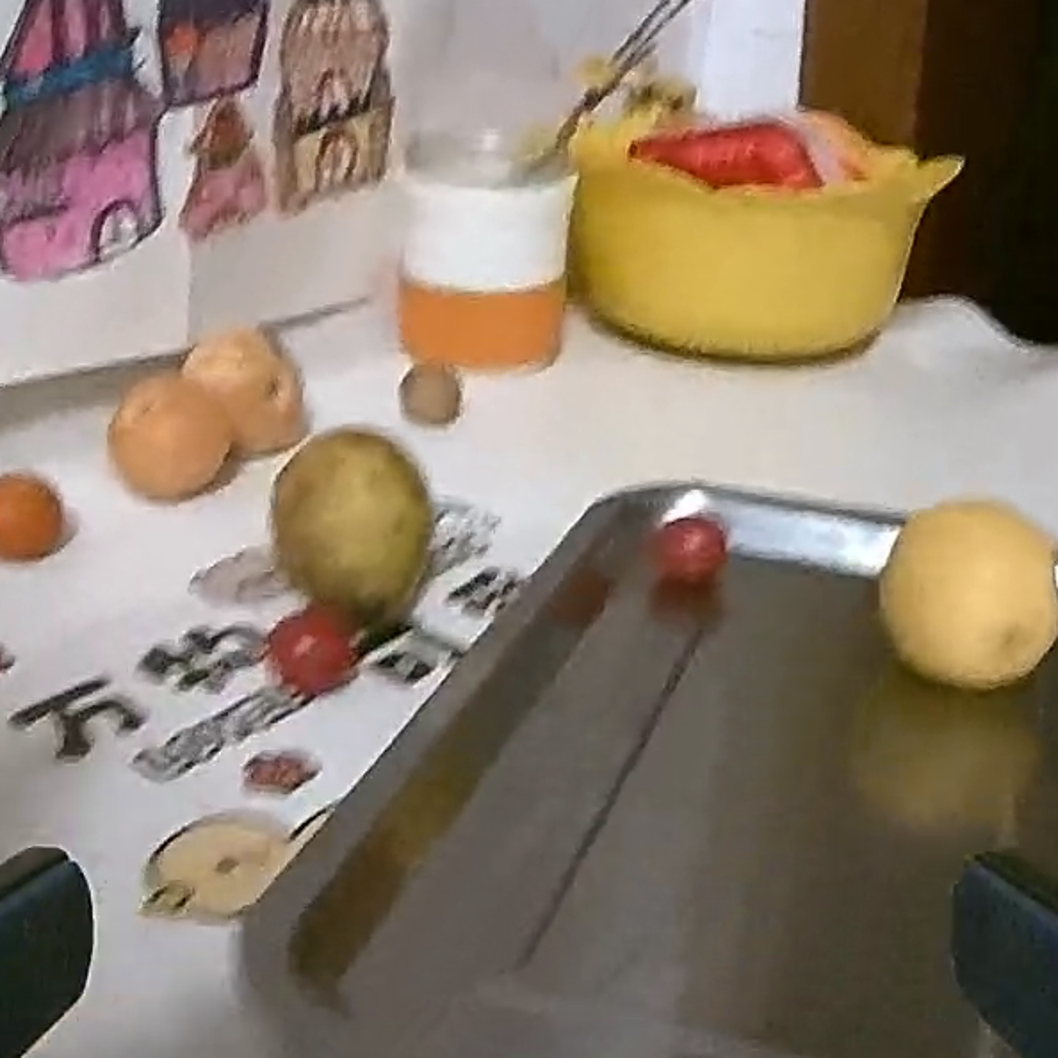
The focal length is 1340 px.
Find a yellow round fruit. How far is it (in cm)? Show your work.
Position in the image: (966, 577)
Edge pixels: (970, 501), (970, 690)
Size in pixels = 690 - 501 = 189 px
True size ≈ 5.6 cm
Depth = focal length · true size / size in pixels = 1340 · 5.6 / 189 = 39.7 cm
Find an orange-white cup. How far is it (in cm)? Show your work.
Position in the image: (481, 257)
Edge pixels: (482, 369), (489, 132)
Size in pixels = √((489 - 482)² + (369 - 132)²) = 237 px
True size ≈ 11.3 cm
Depth = focal length · true size / size in pixels = 1340 · 11.3 / 237 = 63.9 cm
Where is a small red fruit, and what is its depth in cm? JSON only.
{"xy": [312, 651], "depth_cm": 37.1}
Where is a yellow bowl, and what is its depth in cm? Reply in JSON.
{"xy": [679, 264], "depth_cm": 62.1}
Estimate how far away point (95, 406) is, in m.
0.526
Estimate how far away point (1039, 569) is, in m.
0.369
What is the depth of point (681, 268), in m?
0.621
